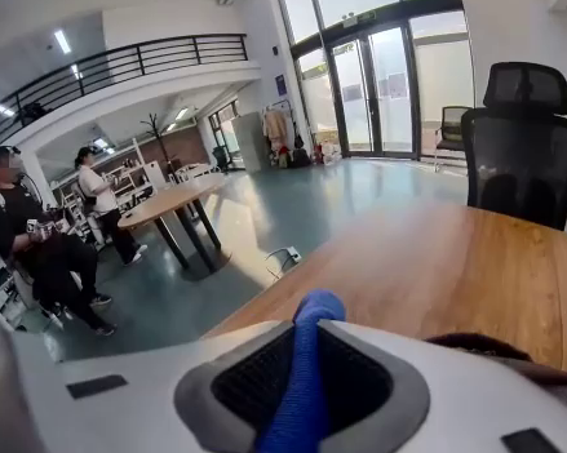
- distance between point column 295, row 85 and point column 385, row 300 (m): 5.02
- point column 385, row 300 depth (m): 0.27
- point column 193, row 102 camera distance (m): 4.85
